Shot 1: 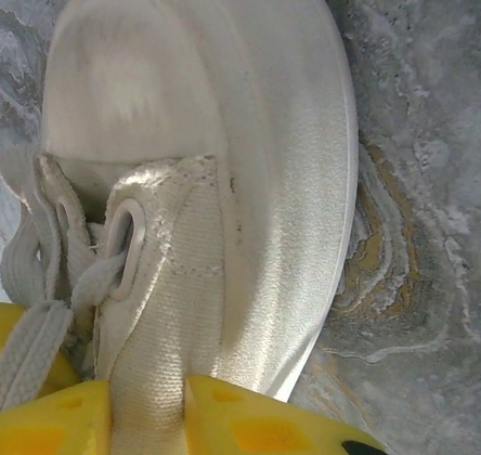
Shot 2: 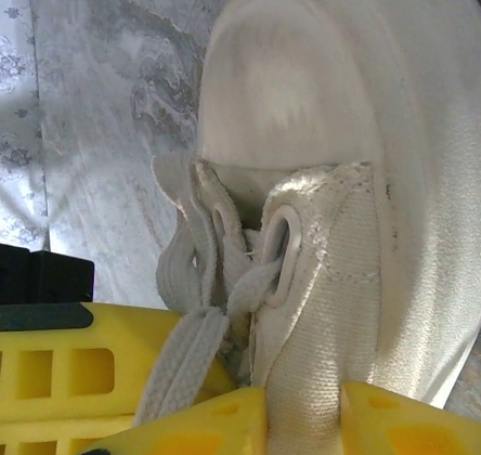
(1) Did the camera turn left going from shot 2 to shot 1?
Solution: no
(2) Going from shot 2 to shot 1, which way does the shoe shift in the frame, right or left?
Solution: left
